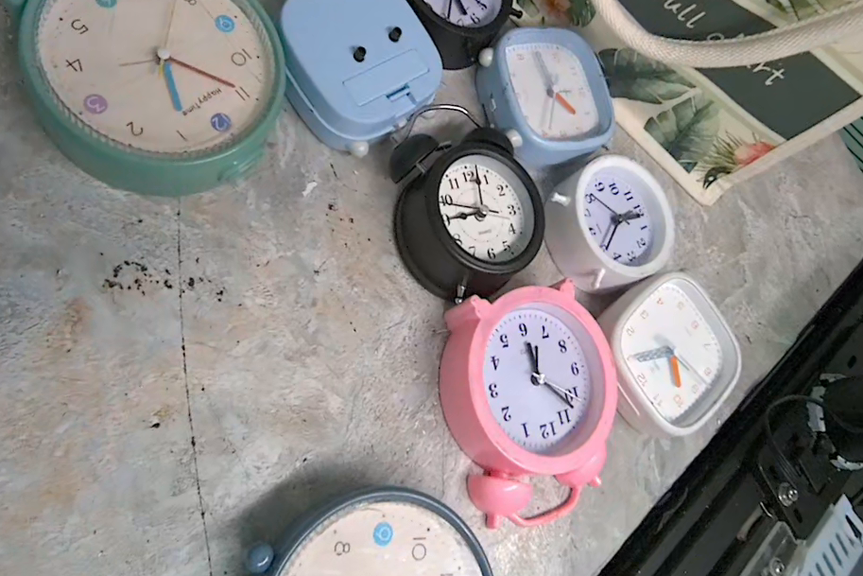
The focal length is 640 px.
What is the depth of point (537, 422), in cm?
37.9
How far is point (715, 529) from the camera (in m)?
0.446
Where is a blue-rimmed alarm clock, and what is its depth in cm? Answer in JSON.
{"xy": [542, 88], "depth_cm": 45.5}
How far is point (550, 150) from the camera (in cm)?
43.7
